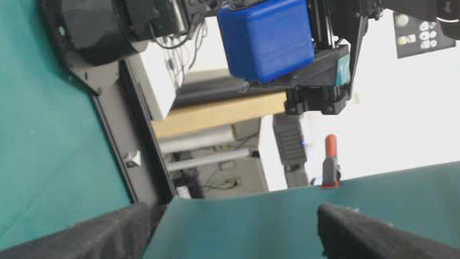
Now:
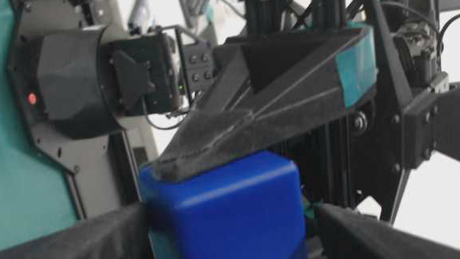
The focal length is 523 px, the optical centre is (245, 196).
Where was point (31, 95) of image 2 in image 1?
[60, 27]
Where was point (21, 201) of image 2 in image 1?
[62, 116]
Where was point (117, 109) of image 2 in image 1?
[130, 35]
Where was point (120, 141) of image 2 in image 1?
[125, 72]
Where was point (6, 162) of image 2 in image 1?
[48, 84]
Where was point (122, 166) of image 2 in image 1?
[130, 92]
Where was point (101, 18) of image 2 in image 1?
out of view
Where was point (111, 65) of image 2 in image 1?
out of view
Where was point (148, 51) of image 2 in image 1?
out of view
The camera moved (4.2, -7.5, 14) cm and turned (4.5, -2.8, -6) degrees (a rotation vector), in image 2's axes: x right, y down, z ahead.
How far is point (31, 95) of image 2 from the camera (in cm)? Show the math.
Match in image 1: (60, 27)
Lens distortion: small
Corrected for the turn = (60, 27) rotated by (-4.5, 2.8, 6) degrees = (108, 57)
Disparity in x = 108 - 31 = 77 px
Pixels from centre = 108 - 245 = -137 px
Depth = (focal length · move right - pixels from centre · move ahead) / disparity = (523 · 4.2 - (-137) · 14) / 77 = (2196.6 - (-1918)) / 77 = 4114.6 / 77 = 53.4 cm
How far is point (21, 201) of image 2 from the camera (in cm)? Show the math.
Match in image 1: (62, 116)
Lens distortion: small
Corrected for the turn = (62, 116) rotated by (-4.5, 2.8, 6) degrees = (99, 142)
Disparity in x = 99 - 21 = 78 px
Pixels from centre = 99 - 245 = -146 px
Depth = (focal length · move right - pixels from centre · move ahead) / disparity = (523 · 4.2 - (-146) · 14) / 78 = (2196.6 - (-2044)) / 78 = 4240.6 / 78 = 54.4 cm
